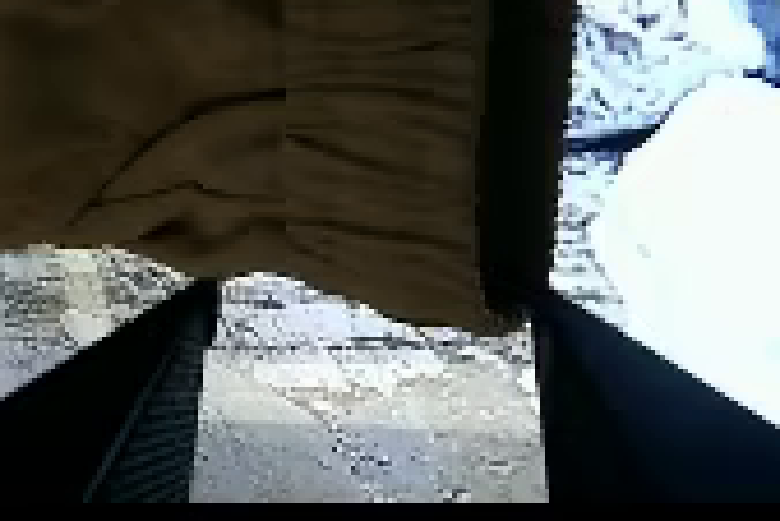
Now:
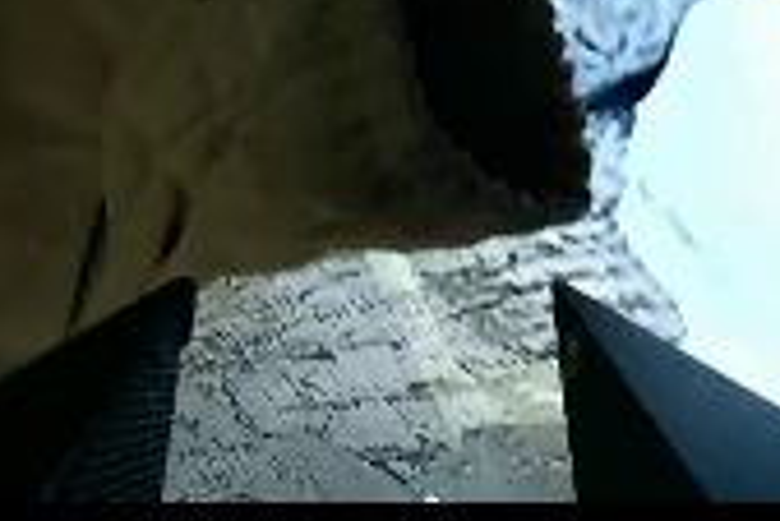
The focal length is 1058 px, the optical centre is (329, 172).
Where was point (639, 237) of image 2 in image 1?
[605, 248]
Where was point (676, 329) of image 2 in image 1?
[619, 319]
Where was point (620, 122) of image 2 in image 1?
[611, 162]
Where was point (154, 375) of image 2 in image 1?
on the gripper
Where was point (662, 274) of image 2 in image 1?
[615, 277]
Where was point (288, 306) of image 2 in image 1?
hidden
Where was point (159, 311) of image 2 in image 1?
on the gripper
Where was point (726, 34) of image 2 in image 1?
[709, 116]
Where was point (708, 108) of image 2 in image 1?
[683, 164]
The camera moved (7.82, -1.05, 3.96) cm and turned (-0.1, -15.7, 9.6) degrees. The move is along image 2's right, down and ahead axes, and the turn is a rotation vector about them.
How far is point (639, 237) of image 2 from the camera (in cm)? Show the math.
In image 1: (605, 248)
Lens distortion: small
Without the rotation = (605, 248) rotated by (0.1, 15.7, -9.6) degrees = (957, 176)
Parallax in x = 957 - 639 = 318 px
Pixels from centre = 957 - 329 = 628 px
Depth = (focal length * move right - pixels from centre * move ahead) / parallax = (1058 * 7.82 - 628 * 3.96) / 318 = (8273.56 - 2486.88) / 318 = 5786.68 / 318 = 18.2 cm
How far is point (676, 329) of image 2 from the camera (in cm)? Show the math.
In image 1: (619, 319)
Lens distortion: small
Without the rotation = (619, 319) rotated by (0.1, 15.7, -9.6) degrees = (988, 253)
Parallax in x = 988 - 676 = 312 px
Pixels from centre = 988 - 329 = 659 px
Depth = (focal length * move right - pixels from centre * move ahead) / parallax = (1058 * 7.82 - 659 * 3.96) / 312 = (8273.56 - 2609.64) / 312 = 5663.92 / 312 = 18.2 cm
